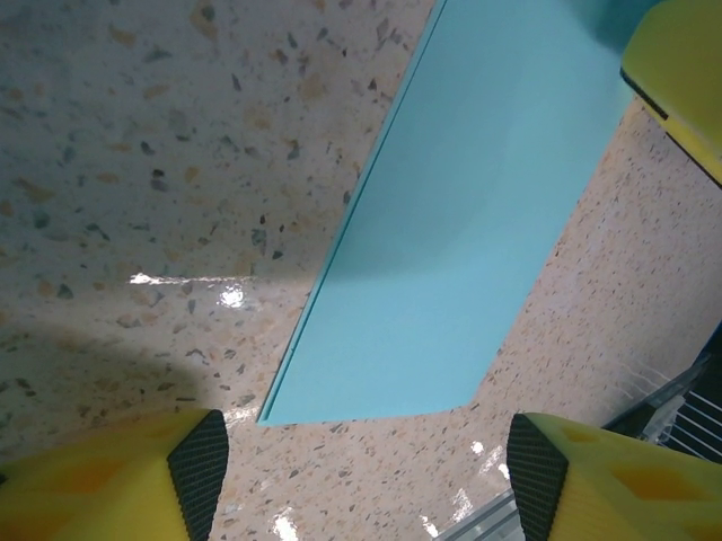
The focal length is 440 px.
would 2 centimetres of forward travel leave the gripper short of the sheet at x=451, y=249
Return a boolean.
true

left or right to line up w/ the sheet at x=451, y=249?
right

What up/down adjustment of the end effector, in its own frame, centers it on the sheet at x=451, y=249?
2.1 centimetres up

